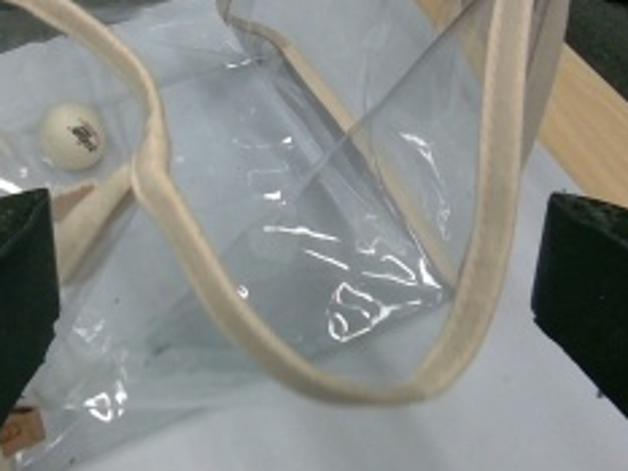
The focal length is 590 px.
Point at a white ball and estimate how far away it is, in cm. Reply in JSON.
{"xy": [71, 130], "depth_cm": 36.9}
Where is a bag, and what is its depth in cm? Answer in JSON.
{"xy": [262, 84], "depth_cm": 39.0}
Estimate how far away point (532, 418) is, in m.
0.27
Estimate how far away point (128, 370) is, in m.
0.29
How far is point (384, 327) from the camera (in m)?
0.30
